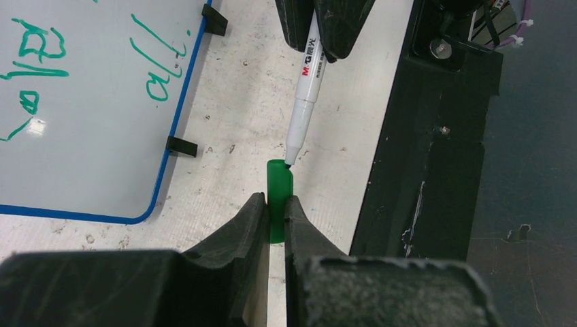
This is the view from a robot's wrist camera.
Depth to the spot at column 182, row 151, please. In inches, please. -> 11.3 in
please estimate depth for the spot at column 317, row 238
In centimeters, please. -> 9.0 cm
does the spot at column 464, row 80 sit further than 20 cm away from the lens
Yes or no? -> yes
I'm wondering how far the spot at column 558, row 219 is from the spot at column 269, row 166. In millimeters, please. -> 408 mm
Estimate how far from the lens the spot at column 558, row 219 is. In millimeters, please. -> 356 mm
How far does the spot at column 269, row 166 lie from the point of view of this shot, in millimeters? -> 142 mm
